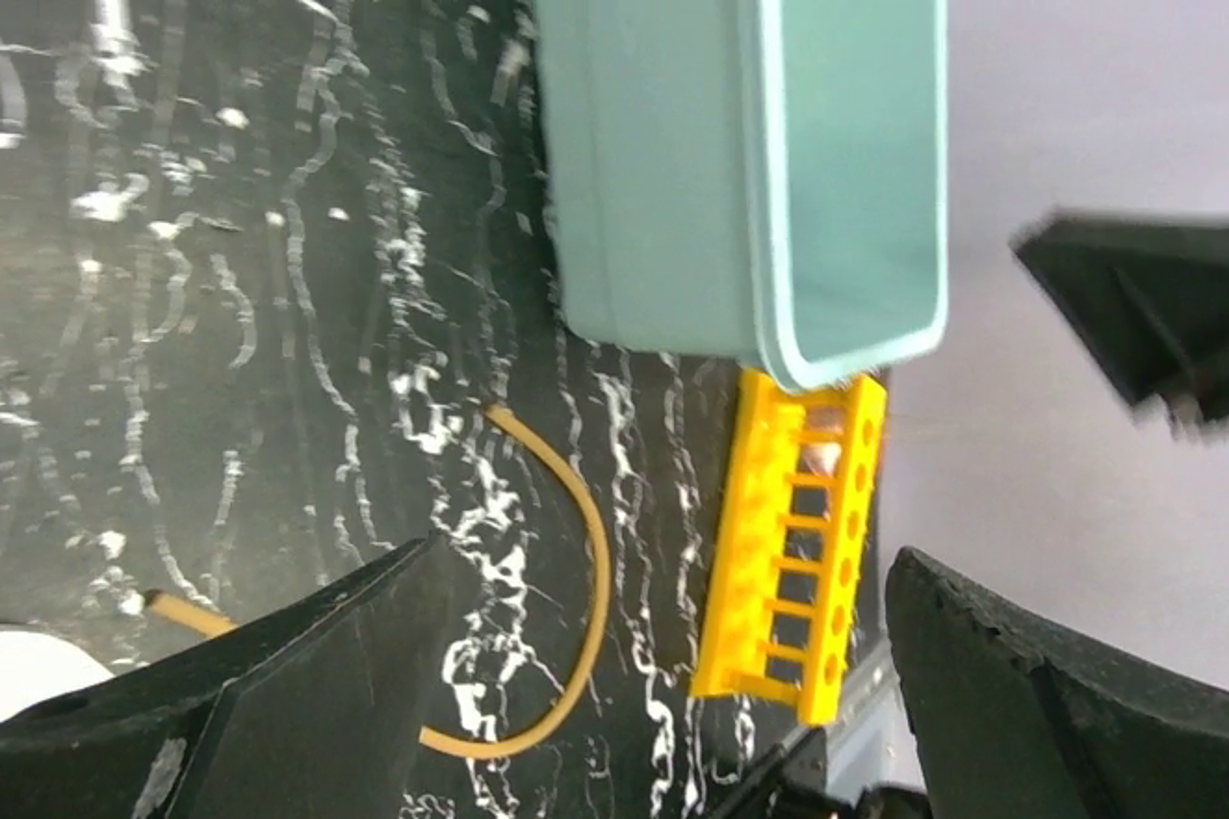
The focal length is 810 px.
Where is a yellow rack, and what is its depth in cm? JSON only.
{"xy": [739, 649], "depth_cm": 57.5}
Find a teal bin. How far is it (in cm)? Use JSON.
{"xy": [745, 112], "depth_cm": 30.9}
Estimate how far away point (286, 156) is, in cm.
30.0
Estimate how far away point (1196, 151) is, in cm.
63.6
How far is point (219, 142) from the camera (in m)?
0.280
